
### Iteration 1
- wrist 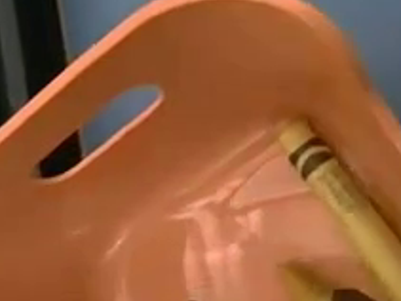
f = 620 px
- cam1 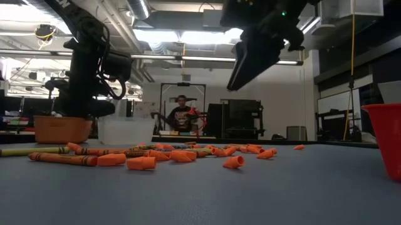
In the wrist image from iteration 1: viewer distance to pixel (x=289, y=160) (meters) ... 0.147
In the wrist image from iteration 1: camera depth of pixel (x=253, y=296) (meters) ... 0.150

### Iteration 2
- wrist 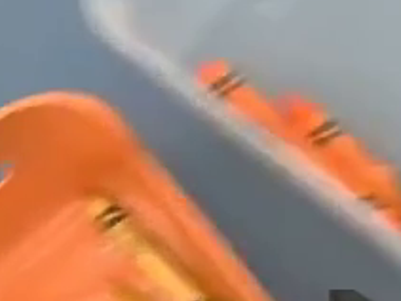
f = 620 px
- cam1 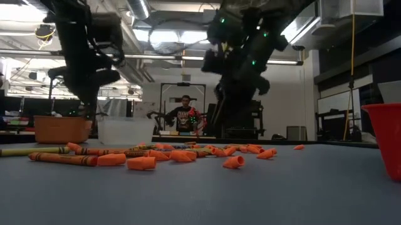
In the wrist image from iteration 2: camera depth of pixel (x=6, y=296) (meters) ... 0.210
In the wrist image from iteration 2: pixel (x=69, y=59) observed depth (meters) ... 0.233
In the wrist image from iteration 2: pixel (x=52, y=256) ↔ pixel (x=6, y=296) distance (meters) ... 0.021
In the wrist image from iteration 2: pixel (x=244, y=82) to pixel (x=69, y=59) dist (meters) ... 0.067
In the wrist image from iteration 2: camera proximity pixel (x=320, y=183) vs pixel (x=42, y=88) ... pixel (x=320, y=183)
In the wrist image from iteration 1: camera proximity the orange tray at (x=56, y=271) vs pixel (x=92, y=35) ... orange tray at (x=56, y=271)
